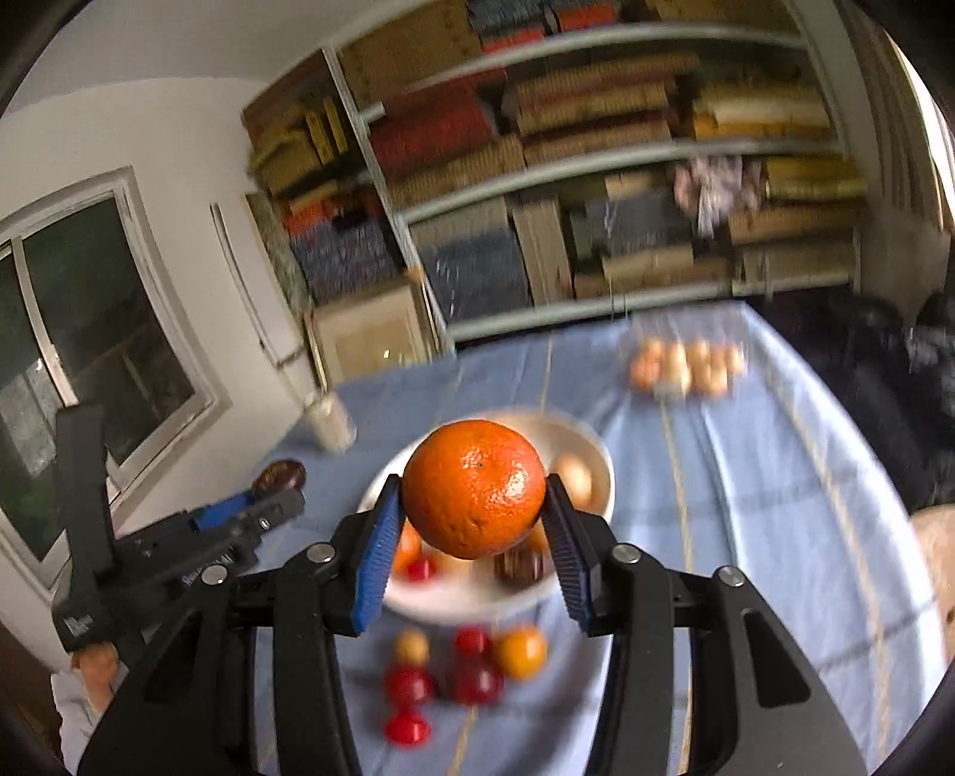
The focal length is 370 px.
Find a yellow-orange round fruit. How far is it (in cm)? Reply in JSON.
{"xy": [472, 483], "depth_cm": 10.3}
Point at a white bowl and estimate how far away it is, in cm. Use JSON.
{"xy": [476, 596], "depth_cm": 26.3}
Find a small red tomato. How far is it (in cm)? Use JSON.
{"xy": [409, 685], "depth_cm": 18.7}
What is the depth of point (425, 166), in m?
1.134
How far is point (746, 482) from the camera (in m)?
0.257
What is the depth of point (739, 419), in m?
0.320
